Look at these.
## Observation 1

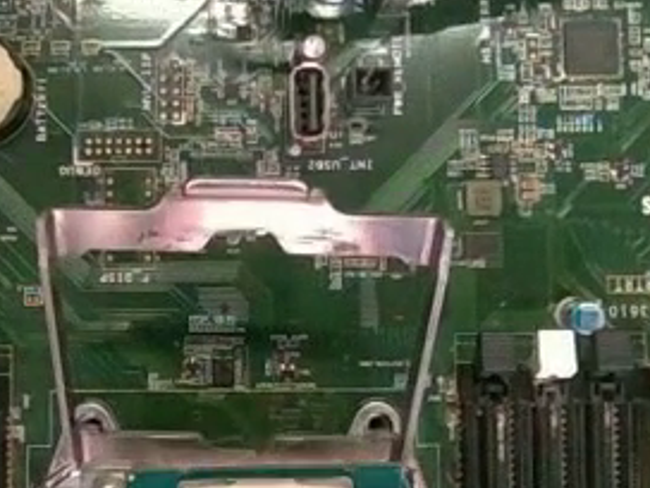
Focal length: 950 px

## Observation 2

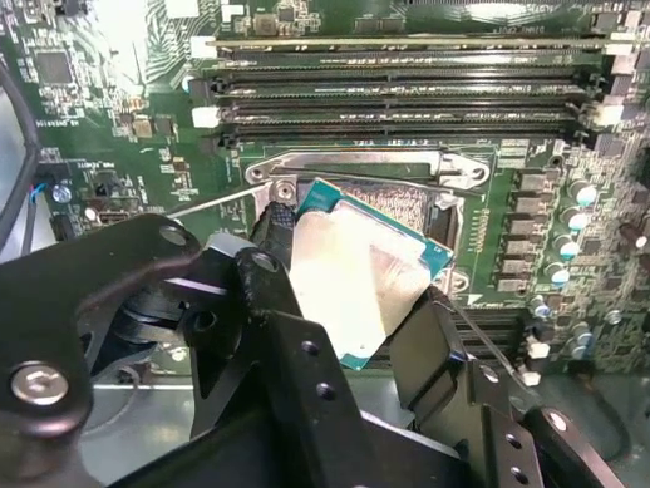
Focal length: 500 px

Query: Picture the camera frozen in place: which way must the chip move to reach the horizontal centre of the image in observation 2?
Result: Right
